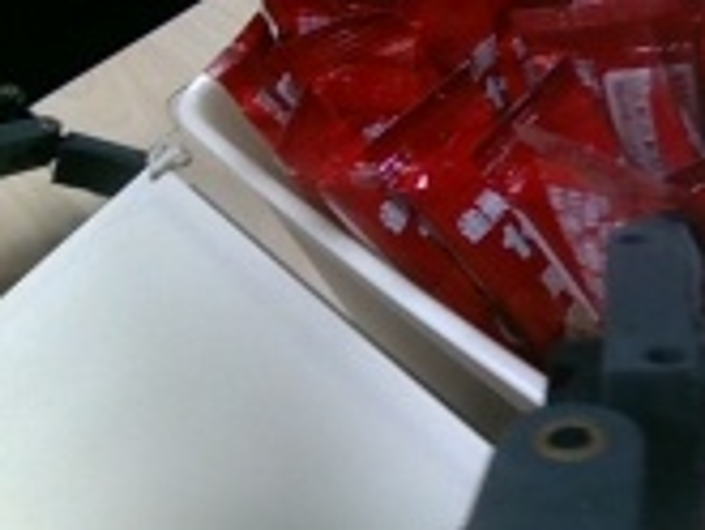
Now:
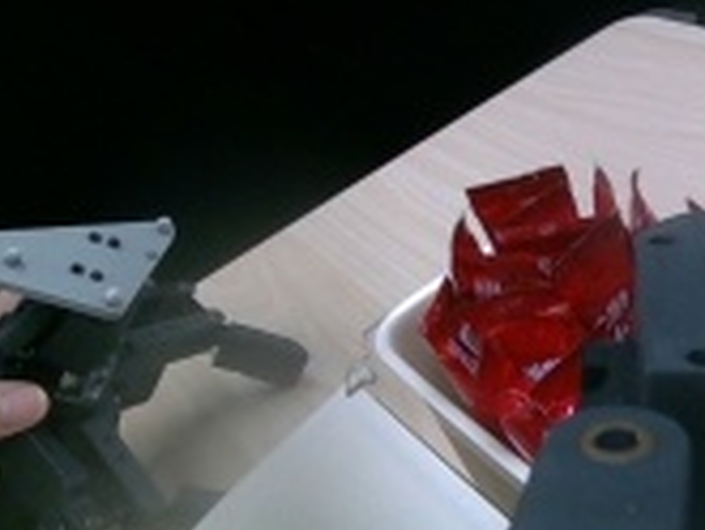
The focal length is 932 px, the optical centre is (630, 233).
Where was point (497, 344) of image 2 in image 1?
[326, 97]
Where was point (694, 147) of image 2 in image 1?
out of view
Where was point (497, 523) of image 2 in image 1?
[328, 323]
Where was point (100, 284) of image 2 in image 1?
out of view
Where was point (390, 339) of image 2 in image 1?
[200, 107]
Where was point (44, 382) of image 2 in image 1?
out of view
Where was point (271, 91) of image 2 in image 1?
out of view
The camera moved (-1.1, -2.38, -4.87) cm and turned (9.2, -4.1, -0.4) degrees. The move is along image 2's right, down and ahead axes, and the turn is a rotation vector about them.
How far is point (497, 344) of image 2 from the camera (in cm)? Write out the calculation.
Same point in image 1: (326, 97)
Lens distortion: small
Corrected for the turn = (326, 97) rotated by (-9.2, 4.1, 0.4) degrees = (401, 247)
Parallax in y = 247 − 344 = -97 px
Pixels from centre = 247 − 233 = 14 px
Depth = (focal length × move down − pixels from centre × move ahead) / parallax = (932 × (-2.38) − 14 × (-4.87)) / (-97) = (-2218.16 − (-68.18)) / (-97) = -2149.98 / (-97) = 22.2 cm
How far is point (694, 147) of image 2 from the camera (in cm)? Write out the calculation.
Same point in image 1: out of view, so can't triangulate
Estimated depth ≈ 54.8 cm
